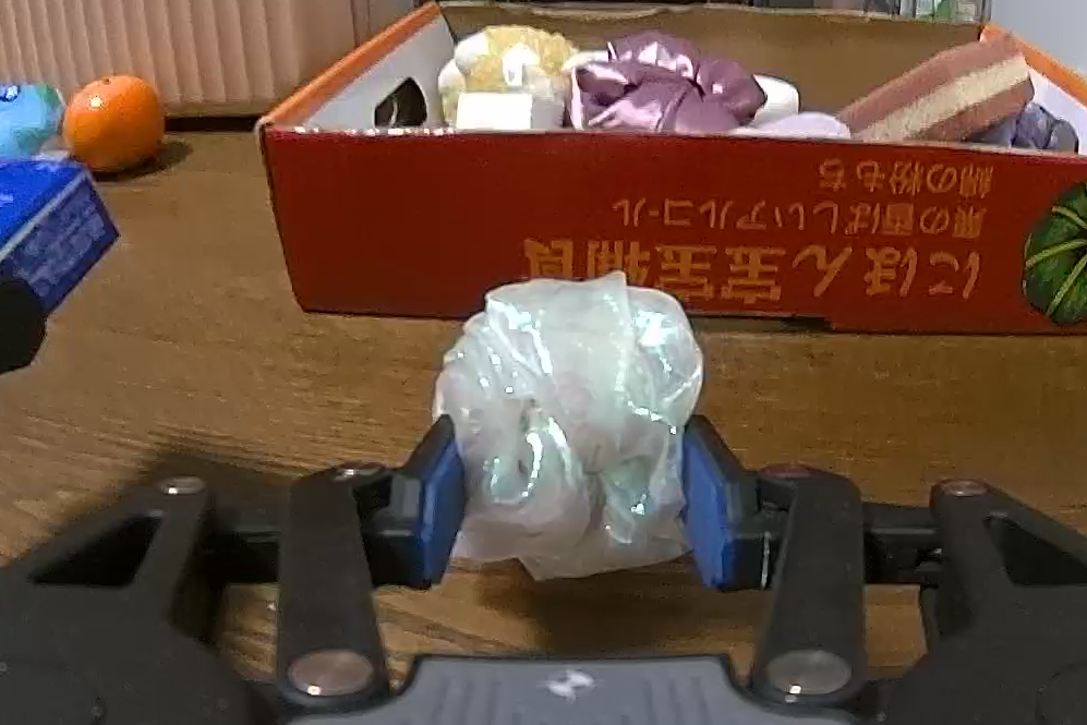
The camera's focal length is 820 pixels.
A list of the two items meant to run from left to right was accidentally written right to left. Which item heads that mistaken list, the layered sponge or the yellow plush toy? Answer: The layered sponge.
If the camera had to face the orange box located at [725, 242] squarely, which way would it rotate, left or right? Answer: Right.
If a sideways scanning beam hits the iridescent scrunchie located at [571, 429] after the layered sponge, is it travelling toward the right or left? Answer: Left.
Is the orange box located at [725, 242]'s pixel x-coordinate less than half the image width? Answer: No.
